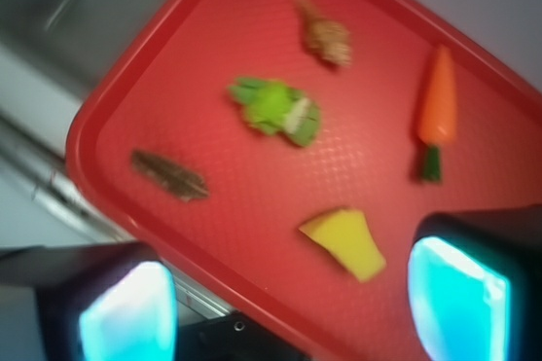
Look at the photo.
Query: At what distance from the camera does the wood chip at (170, 176) appear? Reply in plain English.
Result: In camera coordinates, the wood chip at (170, 176) has a depth of 0.241 m.
Query: how long is the wood chip at (170, 176) actually, not in the image
Reply in plain English.
Result: Physically, the wood chip at (170, 176) is about 0.065 m in length.
Query: Measure how far the wood chip at (170, 176) and the tray at (515, 187) are from each other. Reply in plain English.
Result: A string stretched from the wood chip at (170, 176) to the tray at (515, 187) would measure 0.302 m.
